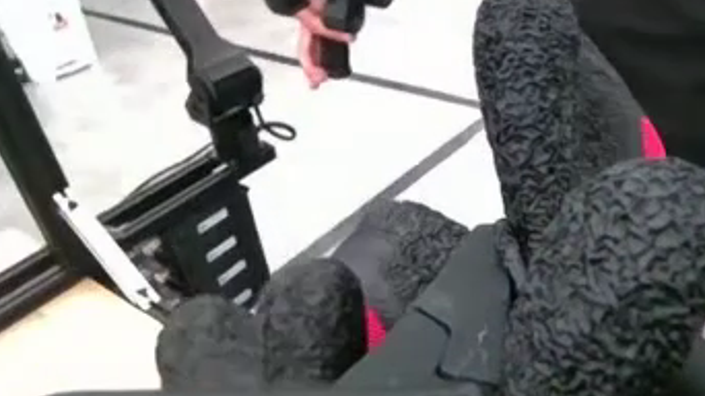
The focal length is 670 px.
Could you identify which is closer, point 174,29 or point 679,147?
point 679,147

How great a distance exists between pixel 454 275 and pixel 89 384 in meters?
0.653

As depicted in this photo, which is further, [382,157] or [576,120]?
[382,157]

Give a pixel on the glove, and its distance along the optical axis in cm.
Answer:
(565, 244), 6.3 cm

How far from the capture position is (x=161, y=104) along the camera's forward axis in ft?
11.247

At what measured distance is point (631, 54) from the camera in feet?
2.175

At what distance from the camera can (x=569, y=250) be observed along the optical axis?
0.062 m

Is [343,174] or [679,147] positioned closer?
[679,147]

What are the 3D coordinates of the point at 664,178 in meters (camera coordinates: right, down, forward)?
(0.029, -0.002, 0.059)

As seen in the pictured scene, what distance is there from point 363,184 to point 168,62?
1944 millimetres

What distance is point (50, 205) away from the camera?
0.759 metres

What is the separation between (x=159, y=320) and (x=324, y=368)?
663 mm

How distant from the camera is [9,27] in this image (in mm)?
3687

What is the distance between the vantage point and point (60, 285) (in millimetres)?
799

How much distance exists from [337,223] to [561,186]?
221.5 centimetres

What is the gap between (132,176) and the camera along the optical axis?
9.344 feet

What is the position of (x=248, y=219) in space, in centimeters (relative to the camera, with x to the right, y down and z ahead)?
(-13.7, 2.8, 94.5)

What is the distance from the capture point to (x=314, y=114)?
306.2 centimetres
